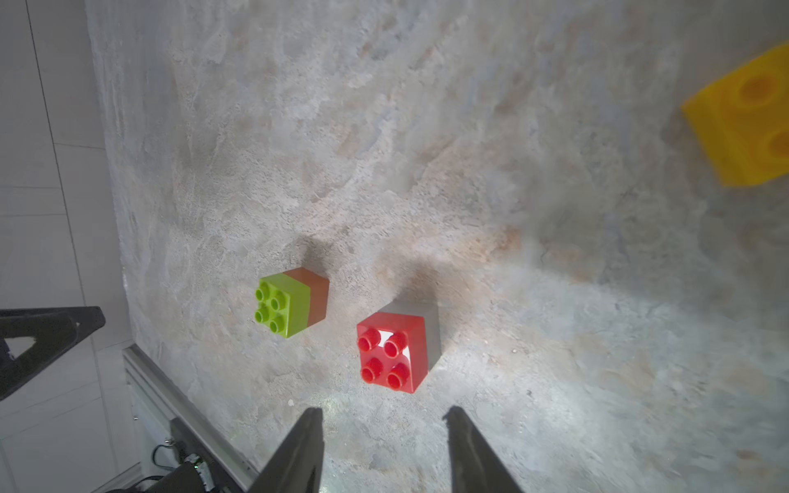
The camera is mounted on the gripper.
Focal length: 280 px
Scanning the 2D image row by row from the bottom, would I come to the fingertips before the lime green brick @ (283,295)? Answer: Yes.
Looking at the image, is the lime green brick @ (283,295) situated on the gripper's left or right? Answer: left
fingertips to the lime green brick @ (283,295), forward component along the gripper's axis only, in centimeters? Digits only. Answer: 9
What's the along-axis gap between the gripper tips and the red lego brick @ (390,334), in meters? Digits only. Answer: 0.05
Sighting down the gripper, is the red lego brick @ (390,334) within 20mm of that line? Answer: Yes.
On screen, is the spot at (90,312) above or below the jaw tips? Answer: Above.
